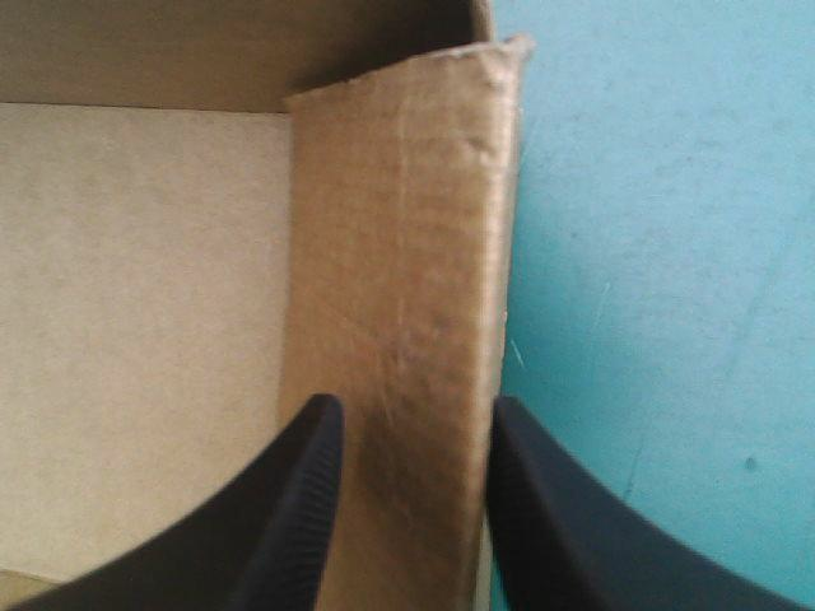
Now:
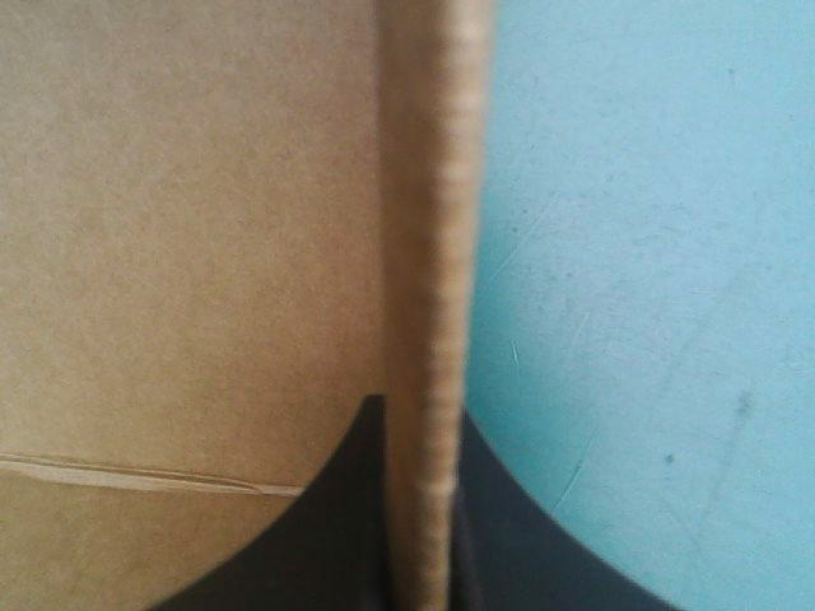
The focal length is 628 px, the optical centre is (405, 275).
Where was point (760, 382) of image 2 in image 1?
out of view
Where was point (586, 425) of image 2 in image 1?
[629, 437]
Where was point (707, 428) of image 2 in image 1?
[797, 415]
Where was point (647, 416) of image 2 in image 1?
[712, 413]
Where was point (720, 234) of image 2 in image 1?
[784, 139]
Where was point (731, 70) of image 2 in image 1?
out of view
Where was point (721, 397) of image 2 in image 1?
[812, 371]
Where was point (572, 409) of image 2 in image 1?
[607, 417]
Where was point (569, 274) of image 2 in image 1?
[575, 234]
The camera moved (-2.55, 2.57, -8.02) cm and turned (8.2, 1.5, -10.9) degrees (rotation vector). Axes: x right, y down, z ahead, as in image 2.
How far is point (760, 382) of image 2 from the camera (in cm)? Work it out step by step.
Match in image 1: out of view, so can't triangulate
Depth by eye ~ 26.1 cm
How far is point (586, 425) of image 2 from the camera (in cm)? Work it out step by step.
Match in image 1: (629, 437)
Lens distortion: small
With the camera's turn undone = (629, 437) rotated by (-8.2, -1.5, 10.9) degrees = (577, 576)
Parallax in y = 576 - 425 = 151 px
Pixels from centre = 576 - 275 = 301 px
Depth = (focal length * move down - pixels from centre * move ahead) / parallax = (628 * 2.57 - 301 * (-8.02)) / 151 = (1613.96 - (-2414.02)) / 151 = 4027.98 / 151 = 26.7 cm
